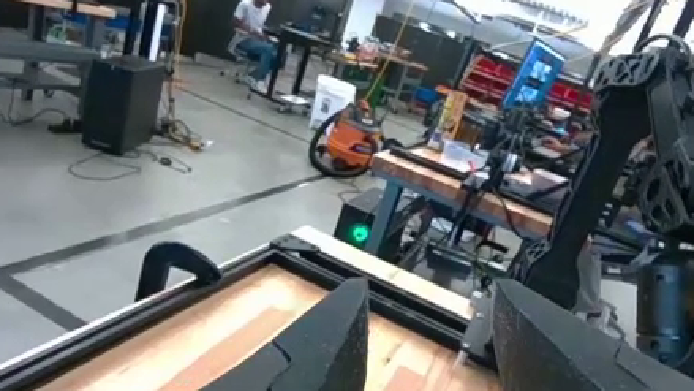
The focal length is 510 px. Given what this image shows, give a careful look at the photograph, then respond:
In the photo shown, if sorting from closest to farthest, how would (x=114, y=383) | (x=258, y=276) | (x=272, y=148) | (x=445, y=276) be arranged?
(x=114, y=383) < (x=258, y=276) < (x=445, y=276) < (x=272, y=148)

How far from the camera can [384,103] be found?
16.298 feet

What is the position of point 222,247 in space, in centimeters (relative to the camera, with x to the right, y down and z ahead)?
(-58.1, 24.7, 245.8)

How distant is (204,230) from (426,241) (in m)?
1.08

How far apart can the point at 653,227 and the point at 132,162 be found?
3122 millimetres

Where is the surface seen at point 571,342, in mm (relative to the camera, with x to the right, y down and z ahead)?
(33, 22, 72)

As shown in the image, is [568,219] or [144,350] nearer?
[144,350]

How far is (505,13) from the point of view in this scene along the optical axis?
4.70m

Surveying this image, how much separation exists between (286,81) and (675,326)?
207.79 inches

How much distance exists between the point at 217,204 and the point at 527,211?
1.83 metres

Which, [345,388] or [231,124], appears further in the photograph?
[231,124]

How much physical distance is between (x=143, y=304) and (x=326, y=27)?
475.8 centimetres

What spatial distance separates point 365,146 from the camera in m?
3.88

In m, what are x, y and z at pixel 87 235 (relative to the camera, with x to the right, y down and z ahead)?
(-1.084, 0.168, 2.236)

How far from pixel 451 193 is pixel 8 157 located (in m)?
2.33

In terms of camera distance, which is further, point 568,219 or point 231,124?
point 231,124

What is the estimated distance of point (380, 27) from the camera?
5.04 m

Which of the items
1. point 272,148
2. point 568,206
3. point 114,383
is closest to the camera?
point 114,383

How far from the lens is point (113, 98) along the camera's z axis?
9.925 feet

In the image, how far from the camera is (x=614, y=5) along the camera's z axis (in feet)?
14.33

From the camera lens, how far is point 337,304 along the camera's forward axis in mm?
89

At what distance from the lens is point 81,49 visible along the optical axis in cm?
318.4

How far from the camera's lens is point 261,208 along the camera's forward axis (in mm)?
2996
